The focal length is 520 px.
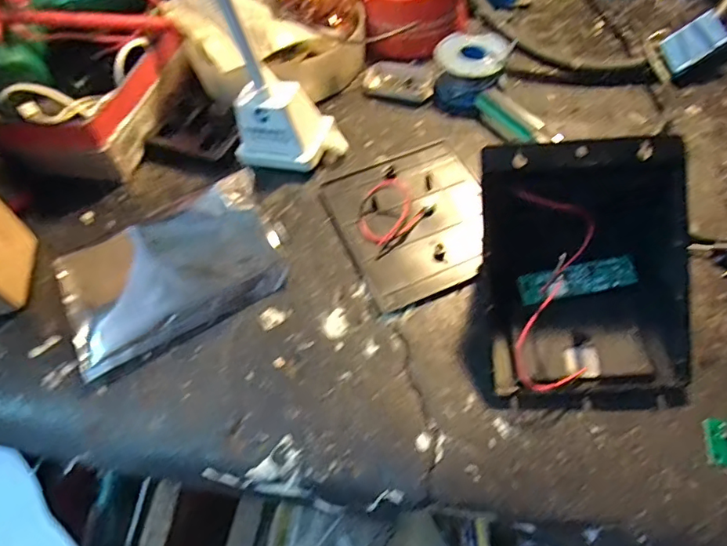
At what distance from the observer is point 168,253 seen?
12.20 inches

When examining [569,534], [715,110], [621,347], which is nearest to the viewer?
[569,534]

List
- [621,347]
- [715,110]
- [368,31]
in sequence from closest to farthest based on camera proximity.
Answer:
[621,347] → [715,110] → [368,31]

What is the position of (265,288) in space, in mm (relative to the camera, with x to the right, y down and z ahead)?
(-57, 9, 305)

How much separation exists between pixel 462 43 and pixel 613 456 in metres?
0.292

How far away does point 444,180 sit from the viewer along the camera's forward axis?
333 mm

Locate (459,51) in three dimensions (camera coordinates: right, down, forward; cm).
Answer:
(7.0, -16.0, 37.4)

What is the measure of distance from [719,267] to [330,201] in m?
0.231

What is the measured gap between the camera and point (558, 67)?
37.9cm

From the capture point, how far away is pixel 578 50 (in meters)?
0.398

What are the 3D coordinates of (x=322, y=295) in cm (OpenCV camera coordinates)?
(-2.4, 1.3, 30.1)

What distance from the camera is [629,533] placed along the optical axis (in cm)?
22.5

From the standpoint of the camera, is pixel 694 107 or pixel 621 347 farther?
pixel 694 107

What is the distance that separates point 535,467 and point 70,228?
0.326m

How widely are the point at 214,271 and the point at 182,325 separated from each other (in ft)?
0.116

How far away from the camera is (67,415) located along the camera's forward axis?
287 millimetres

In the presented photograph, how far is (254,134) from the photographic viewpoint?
34.9 centimetres

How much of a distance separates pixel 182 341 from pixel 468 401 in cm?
16.1

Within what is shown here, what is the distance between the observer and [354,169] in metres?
0.354

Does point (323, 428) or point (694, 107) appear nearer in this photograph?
point (323, 428)

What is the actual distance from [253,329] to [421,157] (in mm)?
159

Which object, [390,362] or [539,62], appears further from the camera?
[539,62]

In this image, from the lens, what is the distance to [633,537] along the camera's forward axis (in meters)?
0.224
